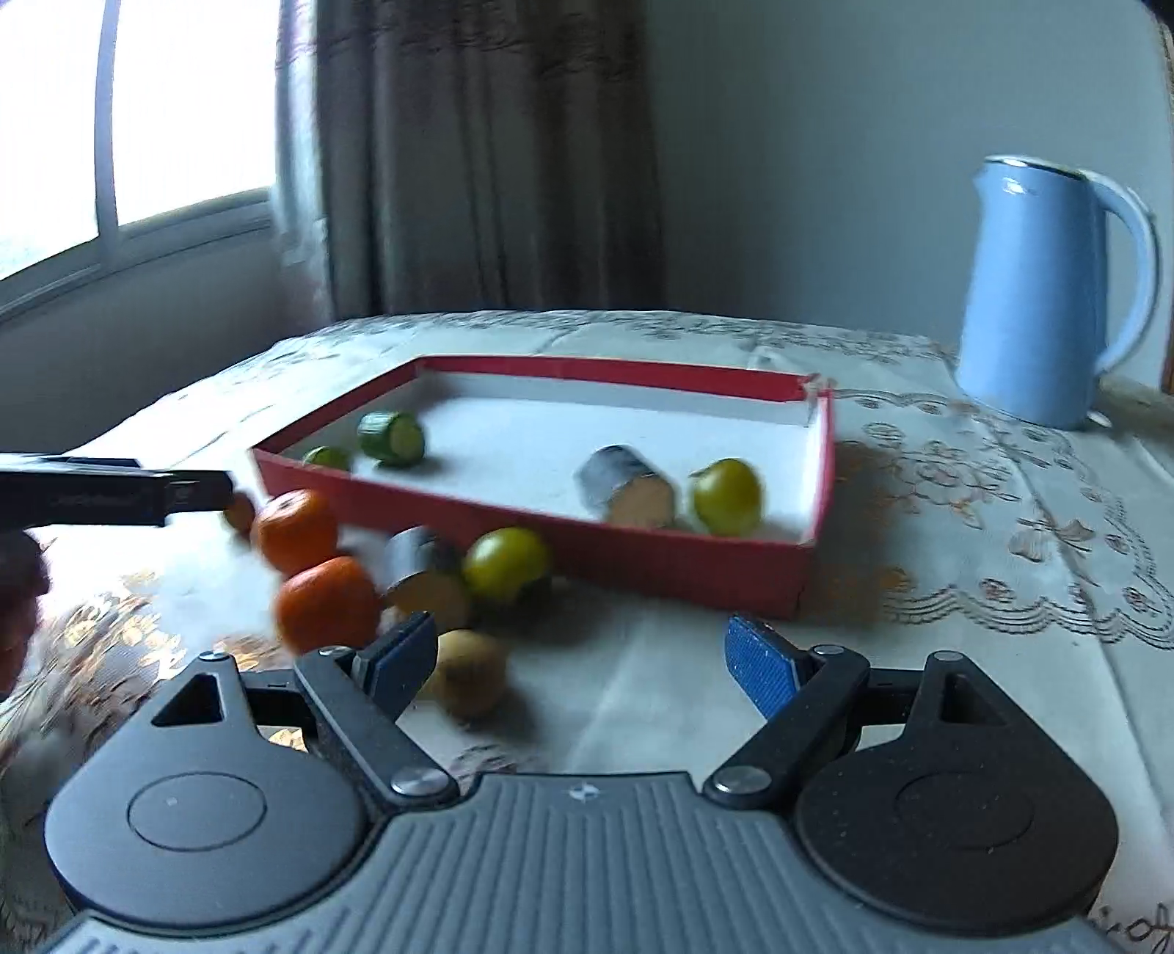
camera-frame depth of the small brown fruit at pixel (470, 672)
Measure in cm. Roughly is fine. The camera is 16cm from the small brown fruit at pixel (470, 672).
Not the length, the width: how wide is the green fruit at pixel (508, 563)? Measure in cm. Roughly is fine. roughly 3cm
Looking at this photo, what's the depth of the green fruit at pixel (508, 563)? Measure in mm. Looks like 198mm.
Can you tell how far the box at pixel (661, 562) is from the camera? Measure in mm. Maybe 202mm.
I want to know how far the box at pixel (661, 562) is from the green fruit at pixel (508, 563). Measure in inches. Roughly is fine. That's roughly 2in.
